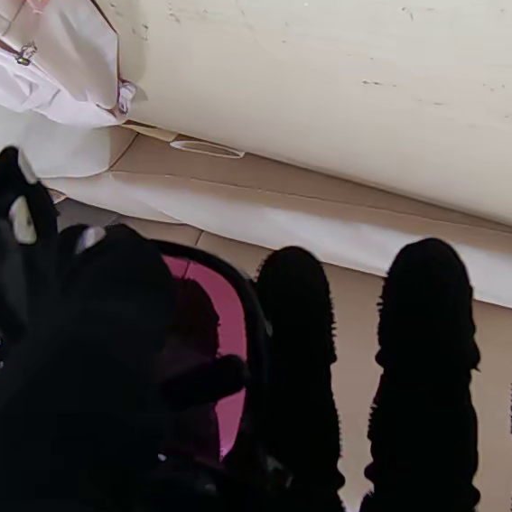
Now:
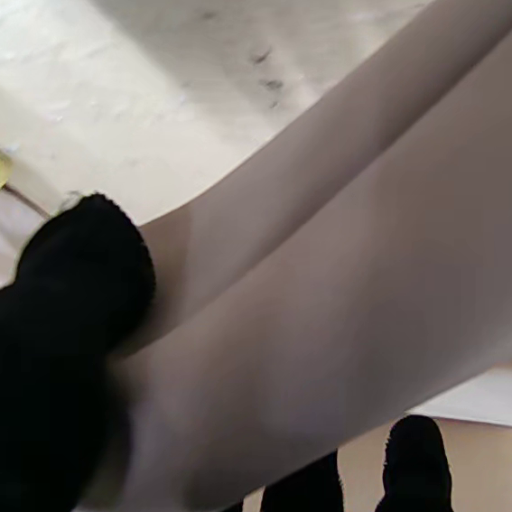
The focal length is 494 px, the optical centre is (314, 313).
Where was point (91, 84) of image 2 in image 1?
out of view
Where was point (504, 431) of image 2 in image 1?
out of view
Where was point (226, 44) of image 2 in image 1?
out of view
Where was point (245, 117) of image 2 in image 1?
out of view
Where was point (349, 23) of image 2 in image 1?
out of view
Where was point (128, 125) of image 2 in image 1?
out of view
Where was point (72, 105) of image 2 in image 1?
out of view
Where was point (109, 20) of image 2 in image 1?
out of view
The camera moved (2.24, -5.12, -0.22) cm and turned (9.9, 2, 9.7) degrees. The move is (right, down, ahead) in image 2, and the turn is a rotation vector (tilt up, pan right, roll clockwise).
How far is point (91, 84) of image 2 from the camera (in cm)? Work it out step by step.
Same point in image 1: out of view, so can't triangulate
Depth by eye ≈ 22.8 cm
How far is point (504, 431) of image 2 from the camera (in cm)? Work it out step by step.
Same point in image 1: out of view, so can't triangulate
Depth by eye ≈ 40.7 cm
